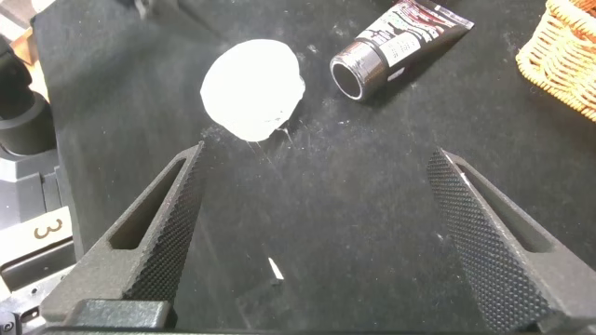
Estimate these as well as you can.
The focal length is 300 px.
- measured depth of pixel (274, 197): 11.3 inches
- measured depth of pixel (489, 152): 9.4 inches
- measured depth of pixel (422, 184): 9.7 inches
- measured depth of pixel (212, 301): 10.6 inches
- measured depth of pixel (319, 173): 11.1 inches
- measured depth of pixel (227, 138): 13.0 inches
